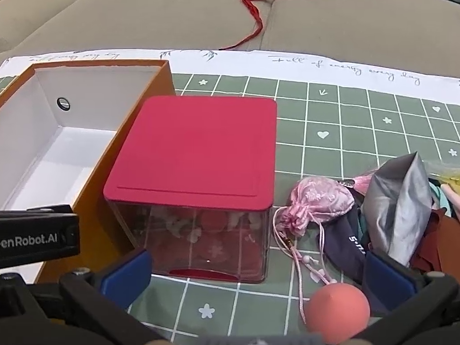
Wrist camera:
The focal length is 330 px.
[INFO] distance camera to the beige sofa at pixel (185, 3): 74 centimetres
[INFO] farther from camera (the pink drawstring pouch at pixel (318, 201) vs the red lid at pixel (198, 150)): the pink drawstring pouch
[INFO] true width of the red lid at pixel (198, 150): 11 centimetres
